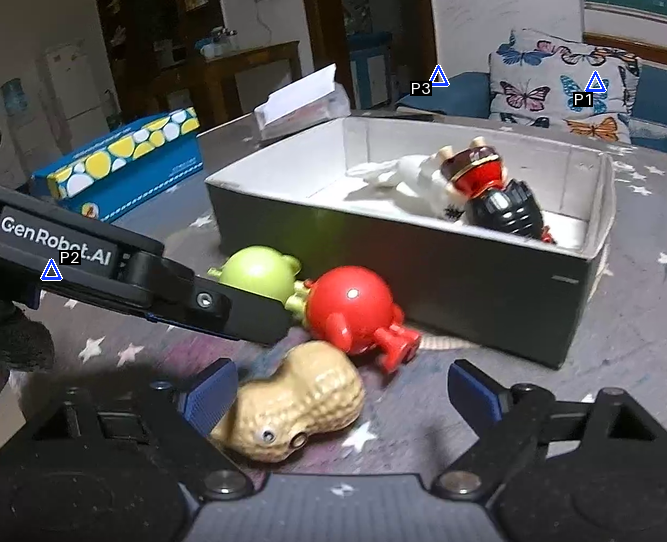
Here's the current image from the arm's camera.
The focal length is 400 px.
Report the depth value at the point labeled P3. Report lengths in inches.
78.1 inches.
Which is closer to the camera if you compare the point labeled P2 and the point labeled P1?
The point labeled P2.
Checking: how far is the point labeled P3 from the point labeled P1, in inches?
37.9 inches.
